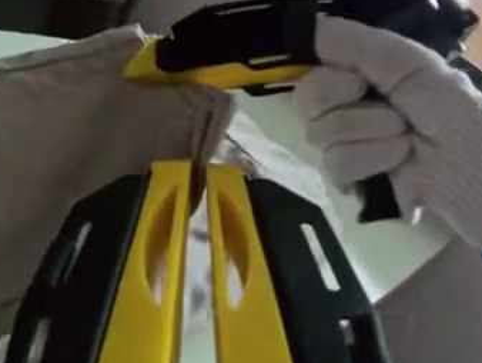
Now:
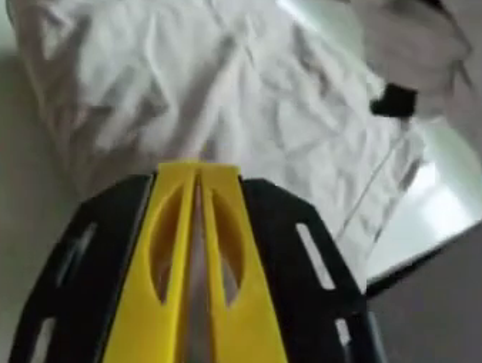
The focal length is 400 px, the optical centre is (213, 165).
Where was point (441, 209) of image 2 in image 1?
hidden
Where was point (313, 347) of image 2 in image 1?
on the gripper
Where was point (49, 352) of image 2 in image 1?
on the gripper
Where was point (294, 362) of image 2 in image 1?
on the gripper
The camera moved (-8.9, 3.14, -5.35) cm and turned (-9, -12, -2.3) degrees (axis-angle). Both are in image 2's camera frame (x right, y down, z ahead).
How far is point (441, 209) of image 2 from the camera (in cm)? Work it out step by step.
Match in image 1: hidden, so can't triangulate
Depth by eye ≈ 36.7 cm
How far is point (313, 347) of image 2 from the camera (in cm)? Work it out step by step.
Match in image 1: it moves with the camera, so can't triangulate
Depth by eye ≈ 6.8 cm
